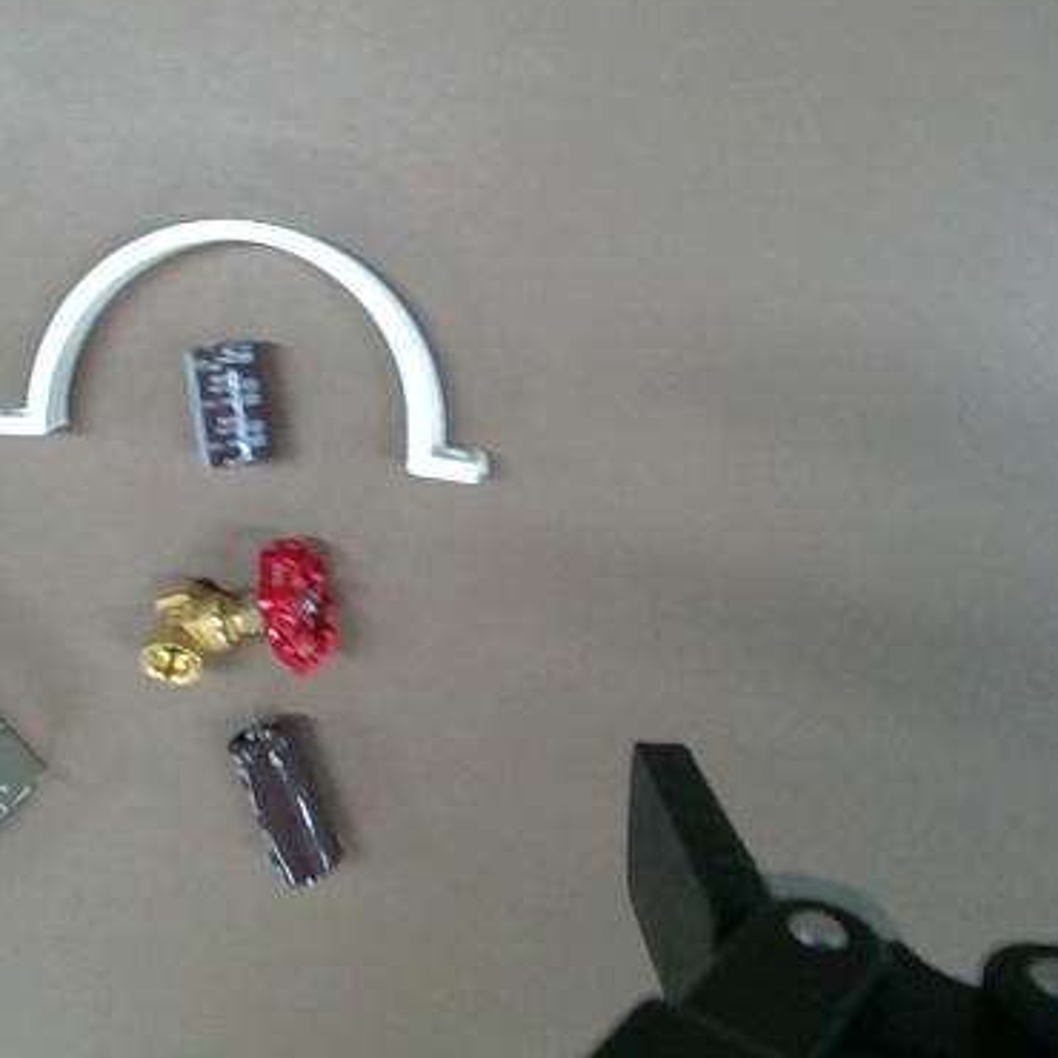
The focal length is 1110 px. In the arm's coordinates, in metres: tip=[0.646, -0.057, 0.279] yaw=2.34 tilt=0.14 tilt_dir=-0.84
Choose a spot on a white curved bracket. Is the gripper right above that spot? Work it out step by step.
White curved bracket: at (436, 458)
Spot straight below the gripper: (447, 480)
Error right in the image ≈ -0.002 m
Error up in the image ≈ 0.012 m
Image right, in the arm's axes = (cos(yaw), sin(yaw)) = (cos(2.34), sin(2.34)) = (-0.696, 0.718)
Image up, in the arm's axes = (-sin(yaw), cos(yaw)) = (-0.718, -0.696)
Move = error right × image right + error up × image up = -0.002 × (-0.696, 0.718) + 0.012 × (-0.718, -0.696) = (-0.007, -0.010) m
New position = tip + move = (0.646, -0.057) + (-0.007, -0.010) = (0.639, -0.067) m
Length of the move = √((-0.007)² + (-0.010)²) = 0.012 m
Lined up (within 0.02 m)? 0.012 < 0.02, so yes
